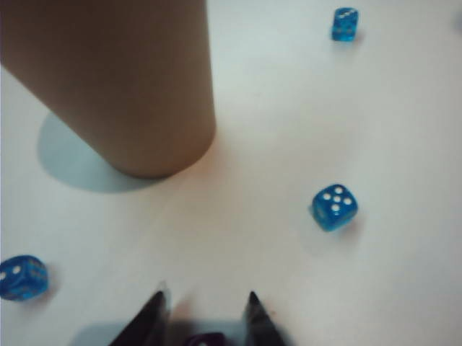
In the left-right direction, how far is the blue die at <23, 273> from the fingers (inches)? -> 2.4 left
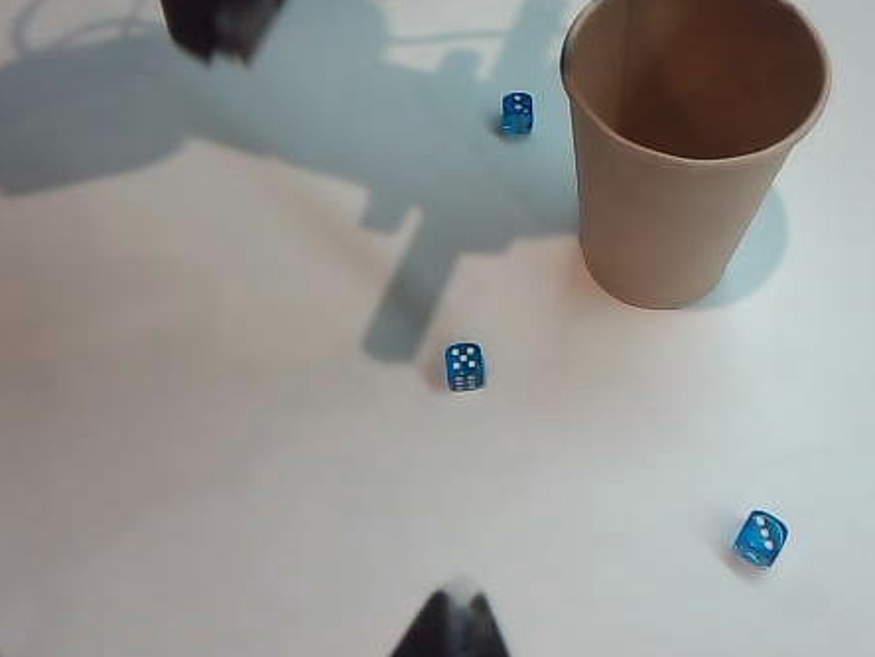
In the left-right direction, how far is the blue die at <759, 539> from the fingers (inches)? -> 2.7 right
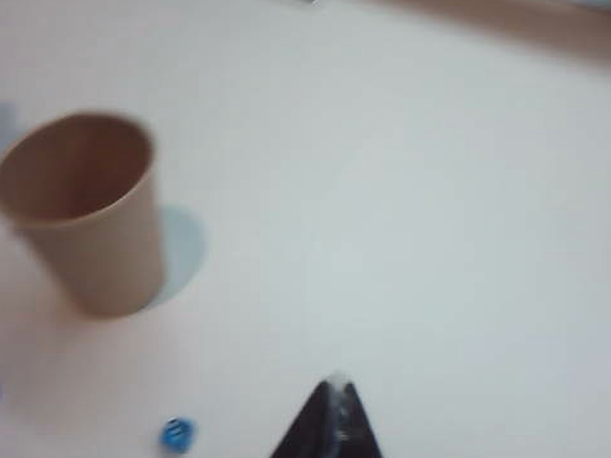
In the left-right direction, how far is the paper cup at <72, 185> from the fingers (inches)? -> 6.7 left
